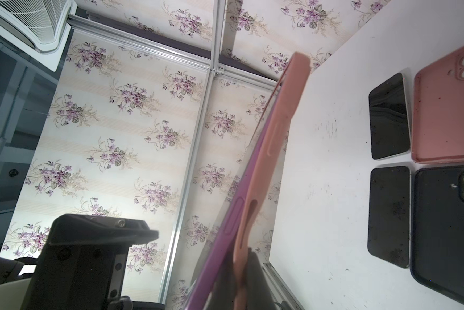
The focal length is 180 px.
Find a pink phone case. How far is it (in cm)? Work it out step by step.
Pixel: (449, 124)
Edges: (445, 56), (449, 162)
Size in pixels = sqrt((449 - 445)^2 + (162 - 56)^2) = 106 px
Real size ≈ 15.7 cm
Depth = focal length * real size / size in pixels = 180 * 15.7 / 106 = 26.7 cm
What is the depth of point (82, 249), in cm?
14.8
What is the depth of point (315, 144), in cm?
56.8
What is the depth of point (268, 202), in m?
0.811
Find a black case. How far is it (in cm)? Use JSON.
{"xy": [445, 268], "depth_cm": 22.7}
